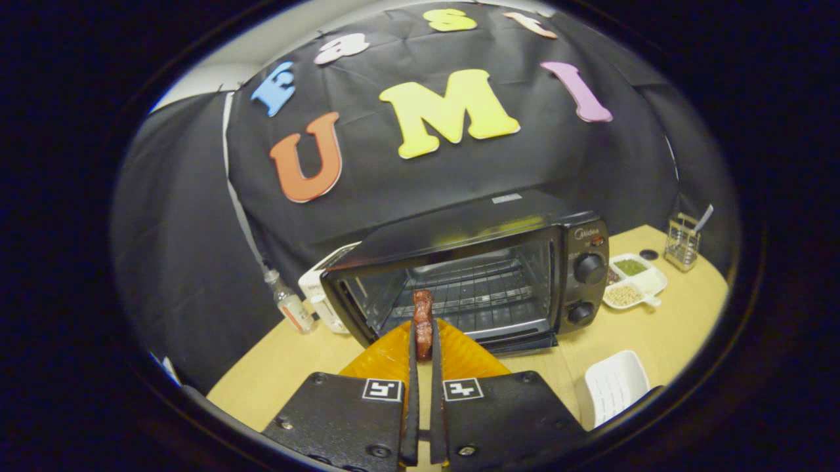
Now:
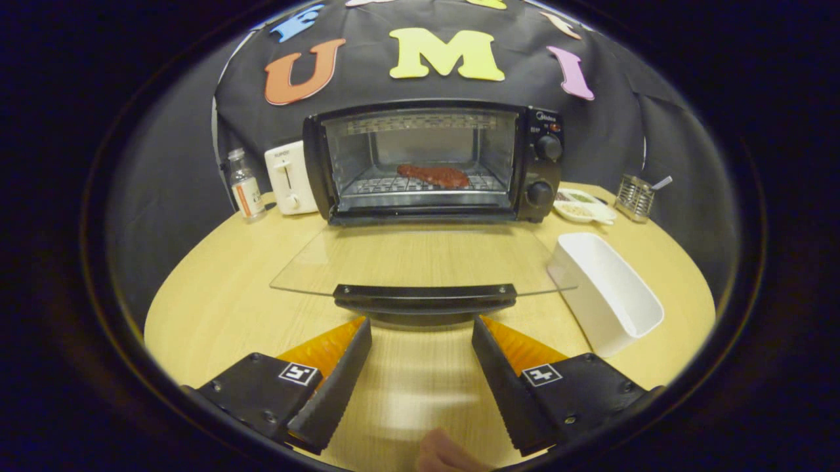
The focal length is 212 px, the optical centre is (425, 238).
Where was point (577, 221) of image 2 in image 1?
[625, 309]
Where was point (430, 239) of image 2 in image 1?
hidden
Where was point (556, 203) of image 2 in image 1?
[605, 291]
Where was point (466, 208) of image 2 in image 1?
[504, 340]
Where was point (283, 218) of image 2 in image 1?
[333, 335]
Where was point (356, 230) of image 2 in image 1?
hidden
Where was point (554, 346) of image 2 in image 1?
out of view
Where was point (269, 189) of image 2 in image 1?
hidden
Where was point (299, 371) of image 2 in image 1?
on the gripper
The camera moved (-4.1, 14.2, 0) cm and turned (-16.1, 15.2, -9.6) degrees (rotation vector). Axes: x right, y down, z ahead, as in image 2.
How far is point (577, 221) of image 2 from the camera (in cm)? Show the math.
Match in image 1: (625, 309)
Lens distortion: too large to triangulate
Depth ~ 30.8 cm
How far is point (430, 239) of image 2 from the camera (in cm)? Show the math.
Match in image 1: hidden, so can't triangulate
Depth ~ 27.5 cm
